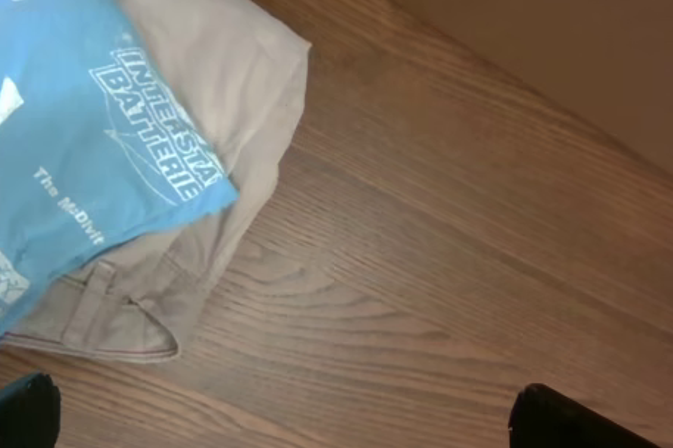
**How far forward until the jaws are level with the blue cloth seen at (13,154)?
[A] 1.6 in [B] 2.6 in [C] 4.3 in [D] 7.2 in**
D

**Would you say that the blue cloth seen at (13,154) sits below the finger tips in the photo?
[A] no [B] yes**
A

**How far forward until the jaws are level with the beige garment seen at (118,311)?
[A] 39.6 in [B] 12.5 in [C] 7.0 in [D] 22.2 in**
C

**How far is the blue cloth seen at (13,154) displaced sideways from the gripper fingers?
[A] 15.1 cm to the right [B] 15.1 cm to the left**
B

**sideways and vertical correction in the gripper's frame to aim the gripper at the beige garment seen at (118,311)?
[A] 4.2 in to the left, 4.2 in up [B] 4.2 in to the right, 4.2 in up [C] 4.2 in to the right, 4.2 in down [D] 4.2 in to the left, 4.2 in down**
D

